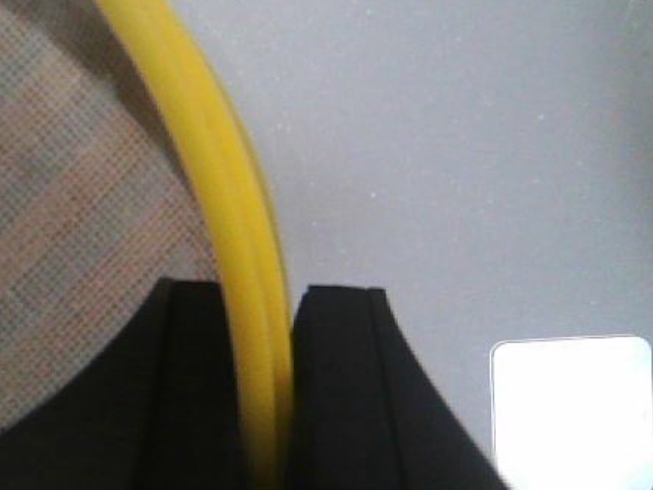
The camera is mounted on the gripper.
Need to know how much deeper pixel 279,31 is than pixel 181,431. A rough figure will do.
around 8 centimetres
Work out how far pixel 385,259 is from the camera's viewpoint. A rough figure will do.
around 17 centimetres
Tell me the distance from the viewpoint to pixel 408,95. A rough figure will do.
around 17 centimetres
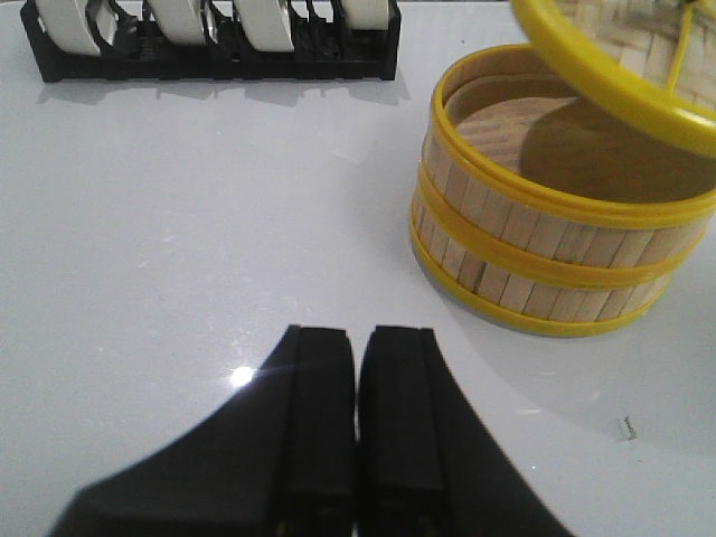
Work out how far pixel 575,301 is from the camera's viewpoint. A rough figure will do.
around 39 centimetres
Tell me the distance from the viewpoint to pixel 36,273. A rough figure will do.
around 42 centimetres
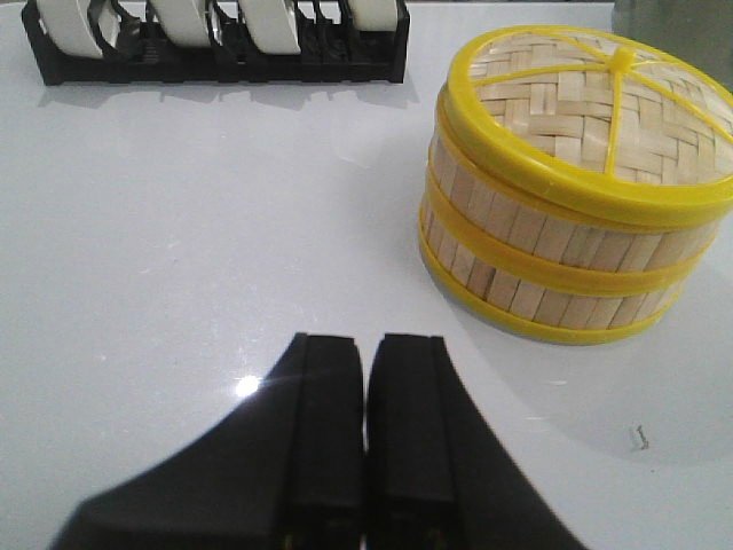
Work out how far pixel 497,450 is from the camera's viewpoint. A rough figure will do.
around 8 centimetres
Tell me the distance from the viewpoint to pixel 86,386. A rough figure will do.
around 36 centimetres
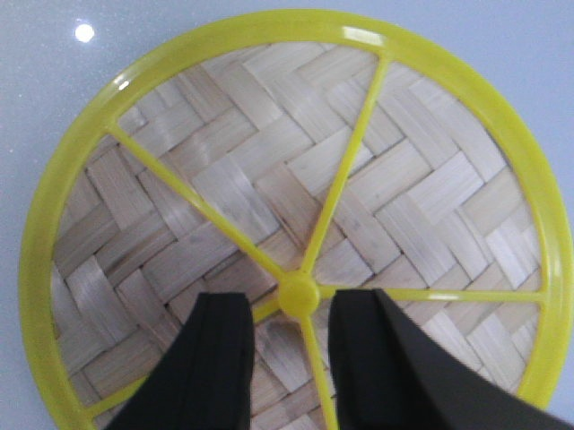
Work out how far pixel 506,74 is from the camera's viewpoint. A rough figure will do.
around 20 centimetres
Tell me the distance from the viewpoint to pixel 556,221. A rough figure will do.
around 18 centimetres
